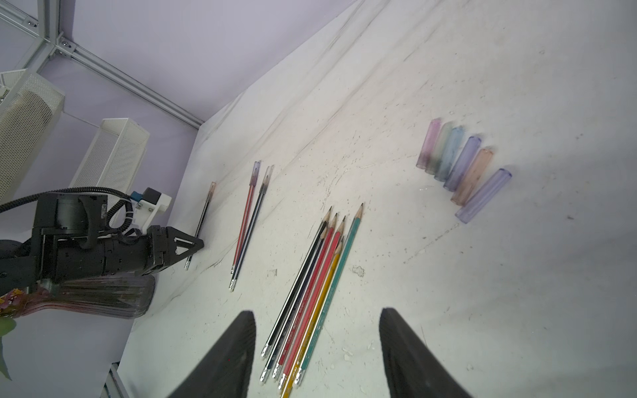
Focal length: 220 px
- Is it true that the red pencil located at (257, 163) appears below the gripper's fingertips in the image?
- no
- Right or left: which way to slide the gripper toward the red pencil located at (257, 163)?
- left
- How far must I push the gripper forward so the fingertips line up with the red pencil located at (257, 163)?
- approximately 34.7 cm
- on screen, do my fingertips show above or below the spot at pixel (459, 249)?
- below
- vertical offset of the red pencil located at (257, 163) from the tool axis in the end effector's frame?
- 5.5 cm down
